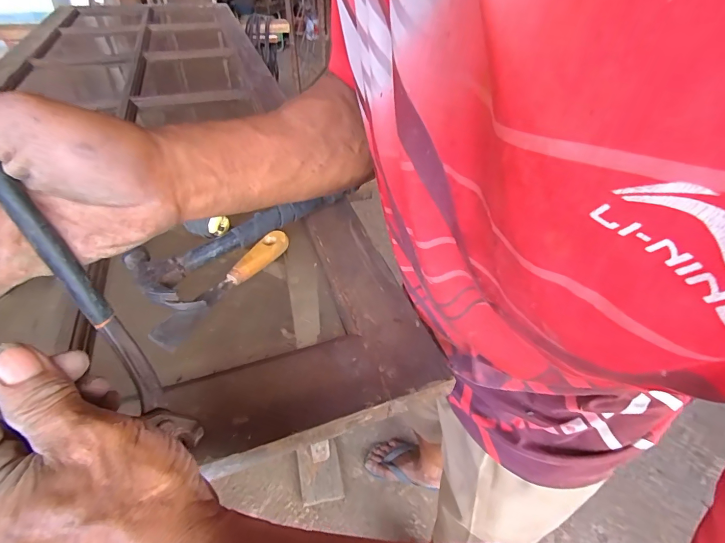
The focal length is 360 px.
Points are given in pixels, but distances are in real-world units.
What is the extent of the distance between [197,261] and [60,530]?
26.5cm

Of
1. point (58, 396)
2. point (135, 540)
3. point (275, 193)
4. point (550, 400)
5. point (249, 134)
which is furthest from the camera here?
point (550, 400)

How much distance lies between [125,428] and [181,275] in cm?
22.7

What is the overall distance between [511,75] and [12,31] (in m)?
1.84

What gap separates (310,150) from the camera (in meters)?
0.29

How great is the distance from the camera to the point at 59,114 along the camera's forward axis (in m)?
0.17

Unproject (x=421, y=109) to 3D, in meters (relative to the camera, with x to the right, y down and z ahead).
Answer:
(0.032, -0.089, 0.198)

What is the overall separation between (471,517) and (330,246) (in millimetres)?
380

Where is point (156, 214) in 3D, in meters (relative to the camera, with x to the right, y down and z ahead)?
(-0.123, -0.034, 0.214)

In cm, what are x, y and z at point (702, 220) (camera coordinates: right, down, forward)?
(9.2, -1.4, 9.8)

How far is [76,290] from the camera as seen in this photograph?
0.20 meters

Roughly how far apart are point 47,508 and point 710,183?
0.25 m

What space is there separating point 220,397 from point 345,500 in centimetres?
90.3

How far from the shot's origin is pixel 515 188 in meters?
0.14

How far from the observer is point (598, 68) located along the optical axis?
0.10 meters

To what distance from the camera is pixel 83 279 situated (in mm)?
200

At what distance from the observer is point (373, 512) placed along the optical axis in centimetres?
100.8

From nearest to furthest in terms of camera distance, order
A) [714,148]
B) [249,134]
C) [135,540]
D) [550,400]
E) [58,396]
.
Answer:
[714,148] → [135,540] → [58,396] → [249,134] → [550,400]

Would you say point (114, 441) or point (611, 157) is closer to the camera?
point (611, 157)

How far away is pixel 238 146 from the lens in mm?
248

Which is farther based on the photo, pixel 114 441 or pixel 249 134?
pixel 249 134

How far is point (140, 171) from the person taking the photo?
0.637 ft

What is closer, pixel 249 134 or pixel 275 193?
pixel 249 134
